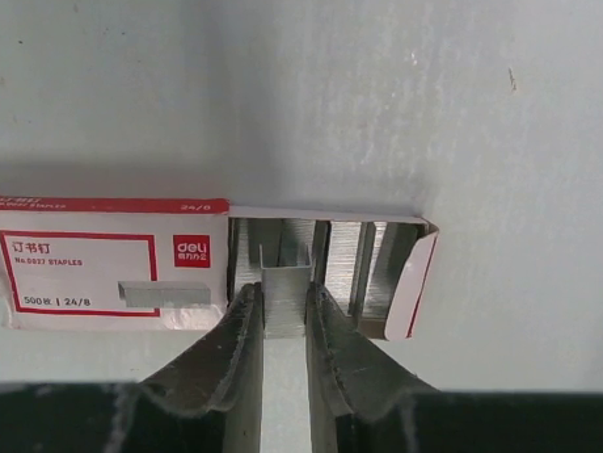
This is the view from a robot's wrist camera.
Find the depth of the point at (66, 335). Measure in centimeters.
It's roughly 15.9 cm from the lens.

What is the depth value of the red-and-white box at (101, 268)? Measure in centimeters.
Roughly 13.7 cm from the viewpoint.

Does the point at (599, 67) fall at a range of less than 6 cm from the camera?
no

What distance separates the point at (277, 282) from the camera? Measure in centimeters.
Maybe 14.2 cm.

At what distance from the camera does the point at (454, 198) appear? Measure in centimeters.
Approximately 14.7 cm.

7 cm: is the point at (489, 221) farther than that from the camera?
yes

